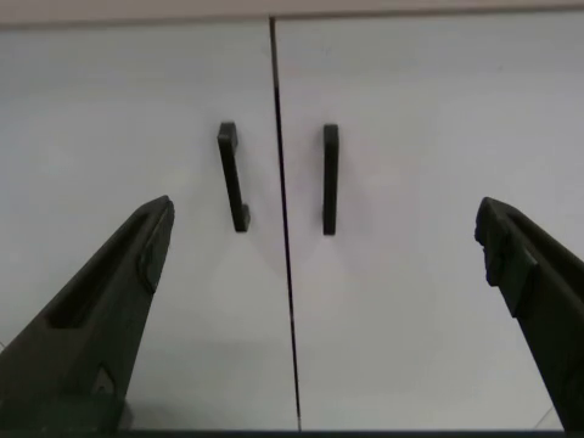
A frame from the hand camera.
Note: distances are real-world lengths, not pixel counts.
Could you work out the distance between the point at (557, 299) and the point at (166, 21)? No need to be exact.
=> 269 mm
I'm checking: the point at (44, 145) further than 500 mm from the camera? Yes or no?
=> no
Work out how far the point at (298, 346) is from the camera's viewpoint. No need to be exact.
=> 496 mm
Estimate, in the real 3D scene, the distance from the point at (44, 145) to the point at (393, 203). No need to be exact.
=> 298 mm
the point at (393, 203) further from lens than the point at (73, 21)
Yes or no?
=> yes
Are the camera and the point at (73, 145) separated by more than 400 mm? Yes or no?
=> no
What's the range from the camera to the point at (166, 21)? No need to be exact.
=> 260 mm
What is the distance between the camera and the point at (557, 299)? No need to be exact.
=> 84 mm
